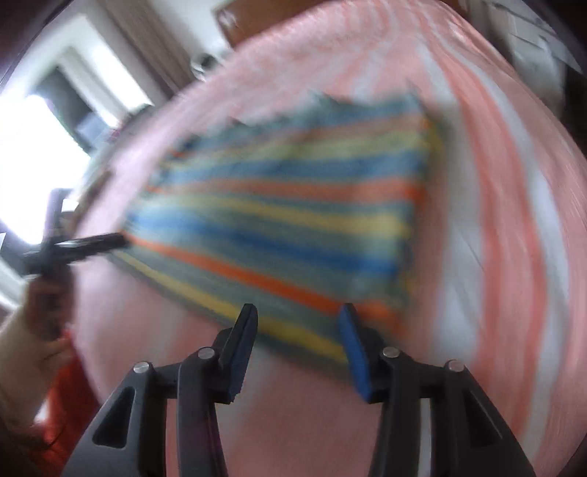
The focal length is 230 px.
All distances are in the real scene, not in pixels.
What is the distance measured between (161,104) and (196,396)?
2700 mm

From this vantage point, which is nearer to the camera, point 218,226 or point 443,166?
point 443,166

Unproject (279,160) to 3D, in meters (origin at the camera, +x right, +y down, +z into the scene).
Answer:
(-0.019, -0.092, 0.214)

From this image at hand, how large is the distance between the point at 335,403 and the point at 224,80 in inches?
40.97

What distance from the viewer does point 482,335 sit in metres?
0.084

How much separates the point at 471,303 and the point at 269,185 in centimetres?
18.1

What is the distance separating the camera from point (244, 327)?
0.314ft

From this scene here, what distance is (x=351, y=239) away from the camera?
5.52 inches

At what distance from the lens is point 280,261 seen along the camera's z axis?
15.0cm

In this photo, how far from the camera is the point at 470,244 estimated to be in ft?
0.360

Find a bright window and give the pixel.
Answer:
[33, 161]

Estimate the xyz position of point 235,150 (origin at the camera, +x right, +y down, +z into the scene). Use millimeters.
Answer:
(-82, -133, 267)

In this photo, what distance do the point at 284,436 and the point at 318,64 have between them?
65.2 centimetres

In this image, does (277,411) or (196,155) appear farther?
(196,155)

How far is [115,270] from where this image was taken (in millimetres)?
241

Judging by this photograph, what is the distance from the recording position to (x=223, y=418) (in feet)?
0.343

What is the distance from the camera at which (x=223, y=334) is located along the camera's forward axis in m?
0.090

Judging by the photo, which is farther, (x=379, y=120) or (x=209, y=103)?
(x=209, y=103)
